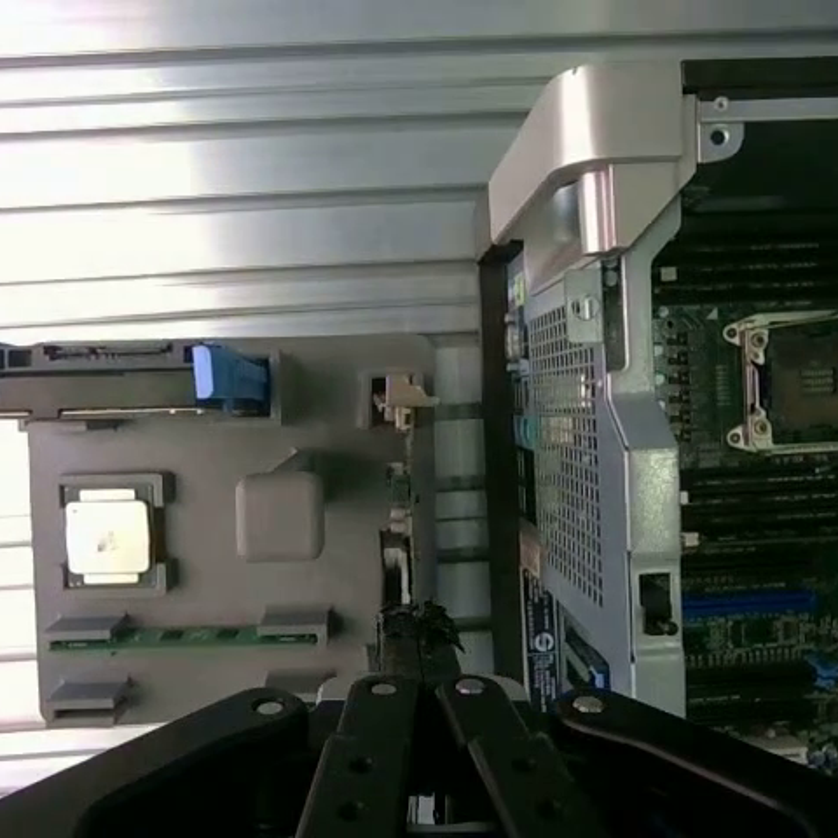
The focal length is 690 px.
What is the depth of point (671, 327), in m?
0.361
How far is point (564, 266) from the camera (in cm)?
26.6
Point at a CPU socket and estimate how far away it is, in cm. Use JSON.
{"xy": [817, 367], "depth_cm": 36.3}
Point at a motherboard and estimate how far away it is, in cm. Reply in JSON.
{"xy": [798, 332], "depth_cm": 36.3}
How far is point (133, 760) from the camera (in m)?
0.088
